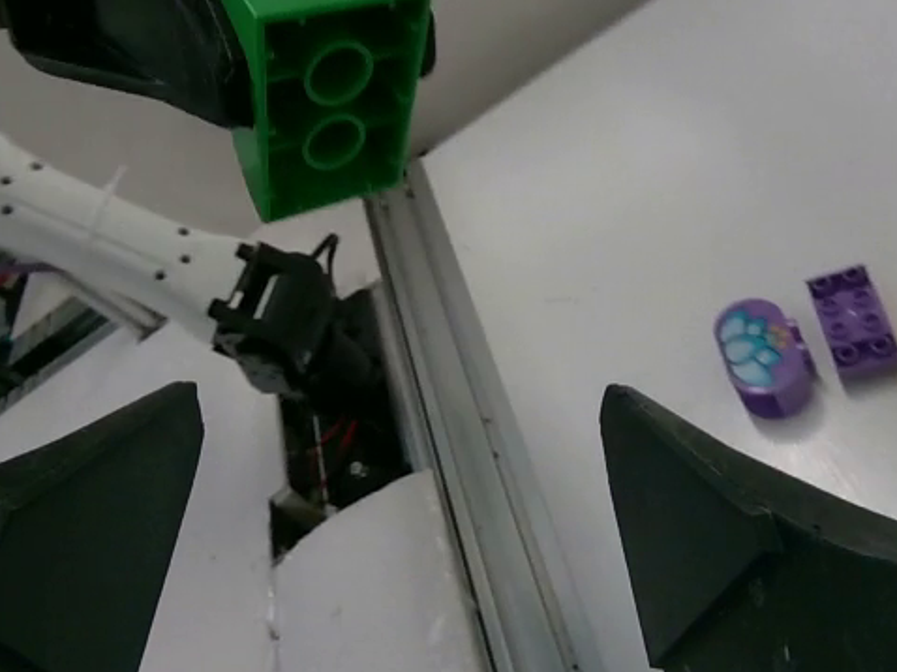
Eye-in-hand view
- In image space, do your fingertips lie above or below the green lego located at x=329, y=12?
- below
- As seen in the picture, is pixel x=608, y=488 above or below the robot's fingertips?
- below
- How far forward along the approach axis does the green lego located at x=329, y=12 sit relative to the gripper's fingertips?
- about 3.0 cm
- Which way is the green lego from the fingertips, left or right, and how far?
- left 1.0 cm
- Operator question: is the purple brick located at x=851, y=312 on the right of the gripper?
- yes
